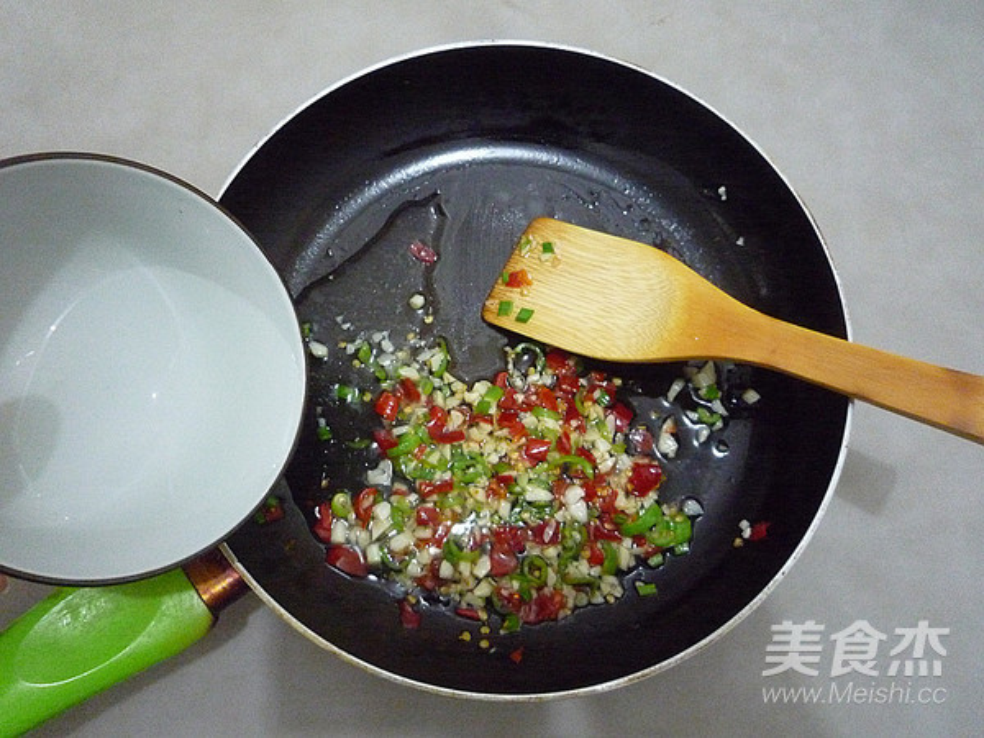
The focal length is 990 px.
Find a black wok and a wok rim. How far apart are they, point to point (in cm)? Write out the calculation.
Black wok: at (471, 212), depth ≈ 47.9 cm
Wok rim: at (817, 512), depth ≈ 40.7 cm
Difference in the image plane ≈ 19.7 cm
Depth difference = 47.9 - 40.7 = 7.2 cm
Straight-line distance = sqrt(difference in the image plane^2 + depth difference^2) = sqrt(19.7^2 + 7.2^2) = 21.0 cm
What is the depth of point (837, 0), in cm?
53.4
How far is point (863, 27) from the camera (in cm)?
53.2
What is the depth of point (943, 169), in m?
0.517
